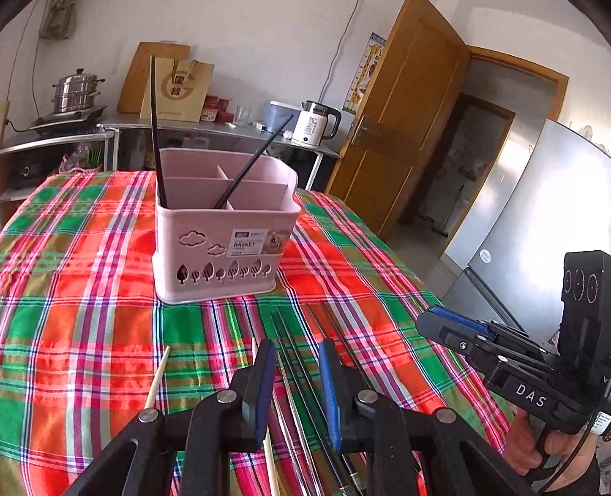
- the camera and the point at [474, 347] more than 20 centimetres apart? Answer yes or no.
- No.
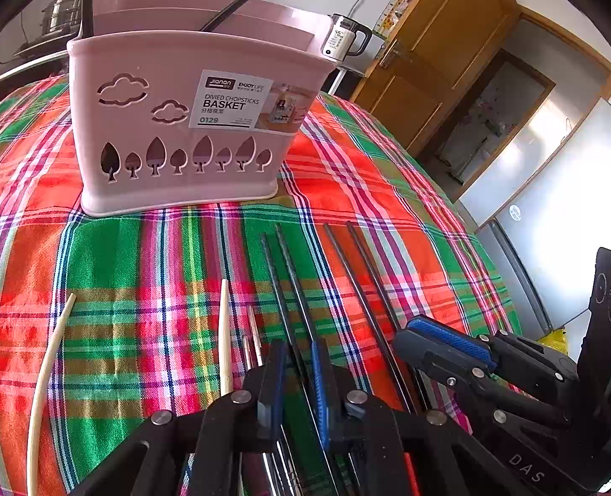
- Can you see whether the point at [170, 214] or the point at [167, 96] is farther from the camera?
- The point at [170, 214].
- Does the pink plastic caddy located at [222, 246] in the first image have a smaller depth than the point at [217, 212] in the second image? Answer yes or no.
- No.
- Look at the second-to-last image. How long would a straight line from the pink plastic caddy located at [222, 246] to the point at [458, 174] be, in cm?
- About 399.0 centimetres.
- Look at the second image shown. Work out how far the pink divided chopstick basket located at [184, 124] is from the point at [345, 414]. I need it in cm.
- About 14.7 centimetres.
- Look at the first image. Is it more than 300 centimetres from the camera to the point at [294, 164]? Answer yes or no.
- No.
